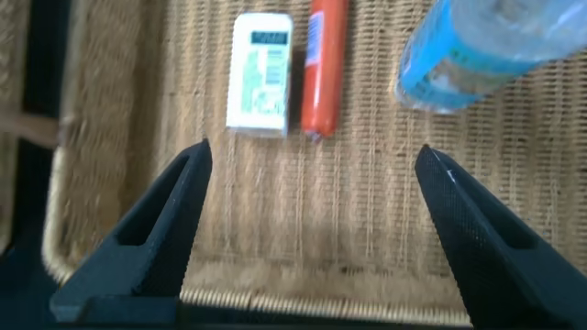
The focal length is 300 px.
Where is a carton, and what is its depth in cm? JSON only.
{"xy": [260, 74], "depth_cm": 20.3}
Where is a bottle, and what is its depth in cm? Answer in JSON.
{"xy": [477, 46], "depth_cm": 13.5}
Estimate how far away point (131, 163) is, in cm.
25.0
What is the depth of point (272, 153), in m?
0.248
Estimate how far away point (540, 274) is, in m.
0.069
